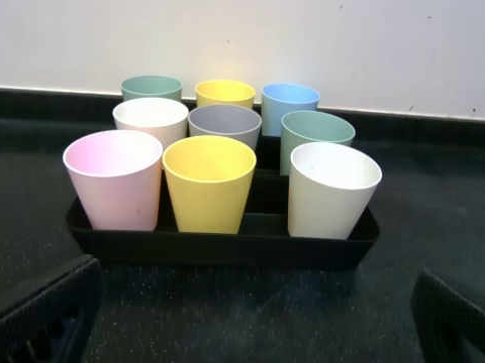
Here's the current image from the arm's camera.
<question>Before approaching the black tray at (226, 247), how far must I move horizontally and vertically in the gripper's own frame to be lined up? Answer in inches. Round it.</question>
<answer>Shift 1 inch left and 4 inches down.</answer>
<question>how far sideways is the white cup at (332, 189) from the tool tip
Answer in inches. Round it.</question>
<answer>Looks like 2 inches right.</answer>
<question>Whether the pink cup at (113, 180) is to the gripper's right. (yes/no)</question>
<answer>No</answer>
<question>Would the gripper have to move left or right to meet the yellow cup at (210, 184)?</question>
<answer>Left for the yellow cup at (210, 184).</answer>
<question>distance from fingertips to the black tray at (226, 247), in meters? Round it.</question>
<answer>Distance is 0.17 meters.</answer>
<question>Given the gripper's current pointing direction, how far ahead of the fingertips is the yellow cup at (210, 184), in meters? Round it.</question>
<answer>About 0.14 meters.</answer>
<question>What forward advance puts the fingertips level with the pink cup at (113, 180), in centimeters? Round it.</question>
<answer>13 centimeters or so.</answer>
